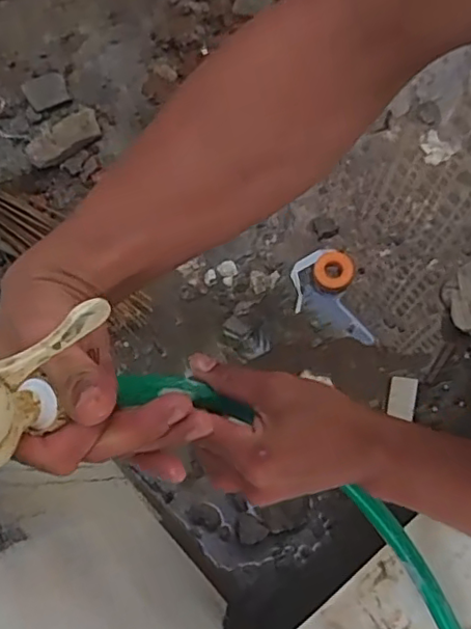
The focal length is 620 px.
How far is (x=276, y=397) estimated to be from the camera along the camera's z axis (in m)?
0.394

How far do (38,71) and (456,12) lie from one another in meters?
0.731

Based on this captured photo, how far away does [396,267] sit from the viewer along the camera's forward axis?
85.7 cm

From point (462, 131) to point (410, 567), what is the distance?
635mm

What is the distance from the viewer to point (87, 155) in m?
0.887

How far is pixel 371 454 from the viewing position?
38.9cm

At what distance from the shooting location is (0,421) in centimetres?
24.8

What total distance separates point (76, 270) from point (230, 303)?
1.657ft

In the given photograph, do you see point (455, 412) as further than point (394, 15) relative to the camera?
Yes

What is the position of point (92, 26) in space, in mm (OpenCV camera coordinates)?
(-202, -400, 935)

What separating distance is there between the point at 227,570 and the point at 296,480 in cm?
44.6

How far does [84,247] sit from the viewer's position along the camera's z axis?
0.363m

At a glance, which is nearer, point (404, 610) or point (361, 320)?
point (404, 610)

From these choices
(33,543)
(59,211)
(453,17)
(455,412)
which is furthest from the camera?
(59,211)

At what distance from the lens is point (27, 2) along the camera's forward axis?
95.1cm

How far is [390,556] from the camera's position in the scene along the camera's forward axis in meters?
0.562

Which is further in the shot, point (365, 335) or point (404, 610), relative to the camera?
point (365, 335)

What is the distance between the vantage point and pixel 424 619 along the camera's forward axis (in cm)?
54.6

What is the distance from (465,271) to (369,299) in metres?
0.127

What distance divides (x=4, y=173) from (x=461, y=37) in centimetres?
70.3

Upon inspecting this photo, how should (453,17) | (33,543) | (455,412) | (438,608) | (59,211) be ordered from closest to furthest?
1. (453,17)
2. (33,543)
3. (438,608)
4. (455,412)
5. (59,211)

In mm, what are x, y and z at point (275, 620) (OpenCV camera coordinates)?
(47, 360, 691)

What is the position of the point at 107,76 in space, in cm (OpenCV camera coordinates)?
(-17.9, -32.7, 91.6)
